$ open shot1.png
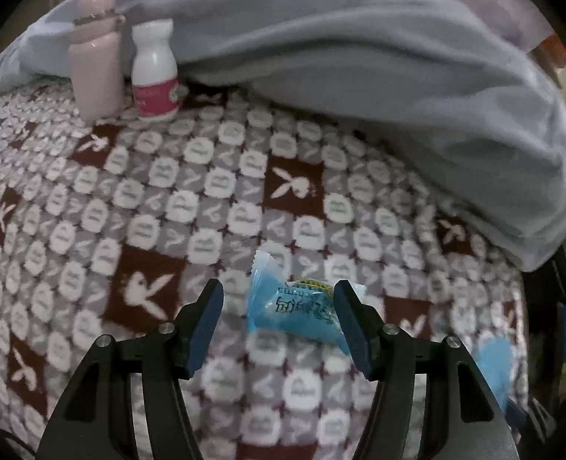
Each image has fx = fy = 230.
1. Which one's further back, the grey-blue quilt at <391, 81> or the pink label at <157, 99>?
pink label
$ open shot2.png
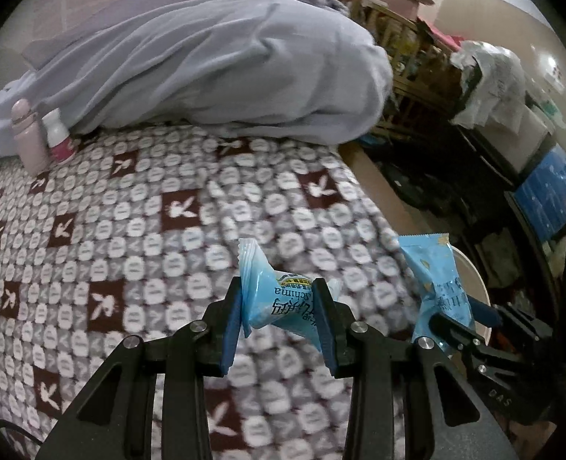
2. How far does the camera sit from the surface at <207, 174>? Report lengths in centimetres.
26.7
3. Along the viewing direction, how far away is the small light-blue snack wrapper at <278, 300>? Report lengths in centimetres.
11.2
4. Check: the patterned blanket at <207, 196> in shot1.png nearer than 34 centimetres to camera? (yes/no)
Yes.
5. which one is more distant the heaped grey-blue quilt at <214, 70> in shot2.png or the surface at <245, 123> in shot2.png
surface at <245, 123> in shot2.png
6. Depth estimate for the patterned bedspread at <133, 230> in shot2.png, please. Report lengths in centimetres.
22.8
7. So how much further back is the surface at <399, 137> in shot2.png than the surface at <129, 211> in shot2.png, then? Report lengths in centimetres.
81.7
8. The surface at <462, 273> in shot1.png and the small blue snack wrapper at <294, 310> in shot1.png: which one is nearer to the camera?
small blue snack wrapper at <294, 310> in shot1.png
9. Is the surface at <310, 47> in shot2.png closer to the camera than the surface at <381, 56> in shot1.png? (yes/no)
No.
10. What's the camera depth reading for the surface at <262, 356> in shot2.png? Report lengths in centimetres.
16.6
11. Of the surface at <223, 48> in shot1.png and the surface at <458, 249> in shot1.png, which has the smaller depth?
surface at <223, 48> in shot1.png
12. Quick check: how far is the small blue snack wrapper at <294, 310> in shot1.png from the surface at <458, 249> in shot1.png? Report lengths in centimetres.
19.0
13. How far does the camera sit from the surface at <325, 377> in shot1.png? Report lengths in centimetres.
12.2
